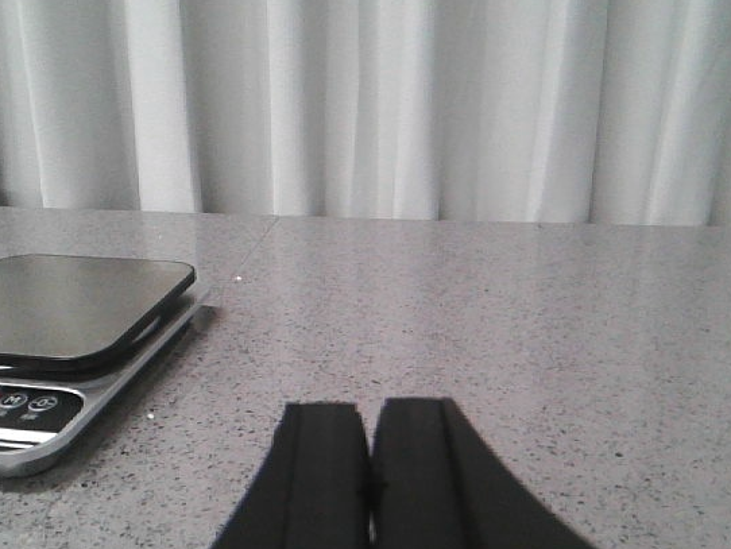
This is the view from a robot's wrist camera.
shallower of the spot at (545, 216) and the spot at (553, 321) = the spot at (553, 321)
measured depth of the spot at (692, 180) = 674 millimetres
the spot at (542, 139) z-depth = 675 millimetres
camera proximity the spot at (456, 441) vs the spot at (472, 134) = the spot at (456, 441)
